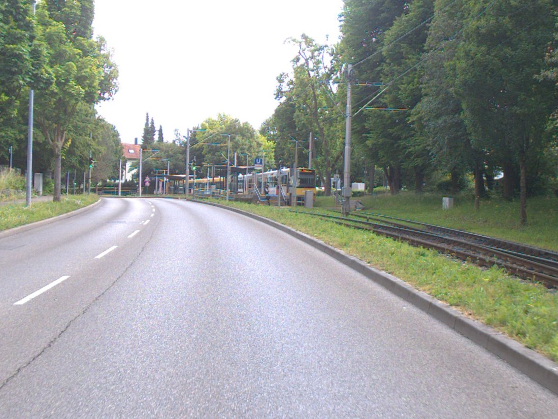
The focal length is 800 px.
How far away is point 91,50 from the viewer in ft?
118

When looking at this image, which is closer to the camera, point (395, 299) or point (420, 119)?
point (395, 299)

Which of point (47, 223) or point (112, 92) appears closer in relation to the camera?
point (47, 223)

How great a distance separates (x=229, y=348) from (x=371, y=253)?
25.5 feet

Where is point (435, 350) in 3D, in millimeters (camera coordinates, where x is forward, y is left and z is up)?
(7232, -1400, -1203)

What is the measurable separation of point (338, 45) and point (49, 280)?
221 ft

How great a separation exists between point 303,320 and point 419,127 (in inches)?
1715

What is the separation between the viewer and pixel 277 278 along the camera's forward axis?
12460 mm

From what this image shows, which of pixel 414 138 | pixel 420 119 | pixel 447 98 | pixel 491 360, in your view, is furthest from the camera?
pixel 414 138

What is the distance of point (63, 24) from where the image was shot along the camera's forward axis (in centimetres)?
3736

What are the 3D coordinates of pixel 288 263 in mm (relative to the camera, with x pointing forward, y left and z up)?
(14599, -172, -947)

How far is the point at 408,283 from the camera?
425 inches

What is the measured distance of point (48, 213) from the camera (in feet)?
94.5

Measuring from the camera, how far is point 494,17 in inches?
1267

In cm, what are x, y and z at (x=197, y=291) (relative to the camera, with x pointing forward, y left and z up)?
(1098, 112, -107)

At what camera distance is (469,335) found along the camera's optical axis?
790 centimetres

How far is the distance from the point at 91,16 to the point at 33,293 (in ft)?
92.8

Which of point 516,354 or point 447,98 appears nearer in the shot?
point 516,354

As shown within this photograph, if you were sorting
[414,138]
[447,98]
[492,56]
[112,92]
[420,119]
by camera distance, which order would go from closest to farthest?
[492,56] < [112,92] < [447,98] < [420,119] < [414,138]

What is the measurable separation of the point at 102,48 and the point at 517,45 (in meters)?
19.4

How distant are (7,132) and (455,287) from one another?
154 feet

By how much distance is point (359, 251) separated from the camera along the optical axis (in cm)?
1551

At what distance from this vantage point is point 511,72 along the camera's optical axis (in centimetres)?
3141
